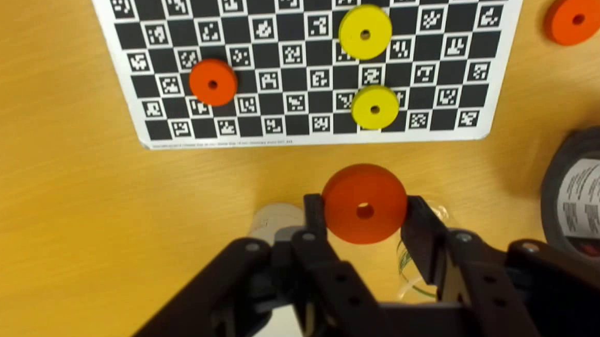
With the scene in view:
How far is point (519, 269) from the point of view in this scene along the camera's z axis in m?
0.12

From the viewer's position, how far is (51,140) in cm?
34.5

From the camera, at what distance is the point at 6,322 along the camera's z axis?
484 millimetres

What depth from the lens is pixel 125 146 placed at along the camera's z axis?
0.34 meters

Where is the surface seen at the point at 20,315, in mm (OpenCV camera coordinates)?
(-354, 187, 476)

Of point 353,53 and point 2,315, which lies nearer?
point 353,53

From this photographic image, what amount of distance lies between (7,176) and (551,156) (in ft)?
1.67

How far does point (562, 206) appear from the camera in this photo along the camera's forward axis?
0.33 m

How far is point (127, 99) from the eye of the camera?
0.31m

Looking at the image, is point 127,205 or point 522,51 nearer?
point 522,51

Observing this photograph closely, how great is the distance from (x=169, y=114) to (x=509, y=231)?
340 mm

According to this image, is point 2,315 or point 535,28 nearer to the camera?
point 535,28

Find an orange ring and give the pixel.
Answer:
[363, 192]

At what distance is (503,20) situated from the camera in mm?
267

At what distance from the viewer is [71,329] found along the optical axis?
1.590 feet

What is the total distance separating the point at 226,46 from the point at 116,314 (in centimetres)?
37.0

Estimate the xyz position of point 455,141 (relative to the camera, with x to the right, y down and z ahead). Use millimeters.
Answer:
(135, -24, 330)

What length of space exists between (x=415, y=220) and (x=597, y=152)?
22.3cm
